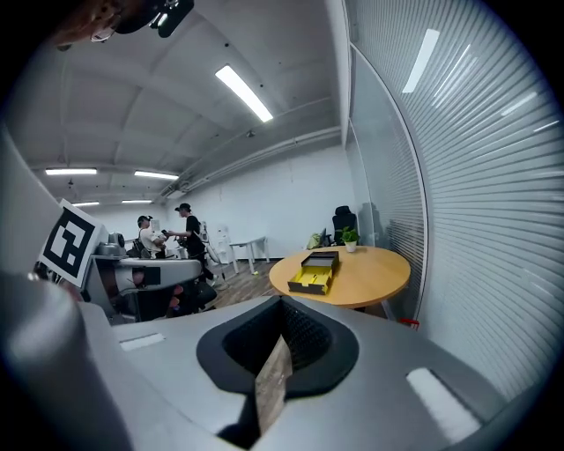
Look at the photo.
[request] How far is the point at 207,224 away from the box @ 316,271 (m)?
[reply] 4.60m
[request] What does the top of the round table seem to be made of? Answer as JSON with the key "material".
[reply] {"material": "wood"}
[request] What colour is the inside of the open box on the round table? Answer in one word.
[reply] Yellow
[request] How far is the point at 284,143 from the point at 362,292 (m)?
[reply] 2.96m
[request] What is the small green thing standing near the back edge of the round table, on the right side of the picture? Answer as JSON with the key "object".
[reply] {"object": "potted plant"}
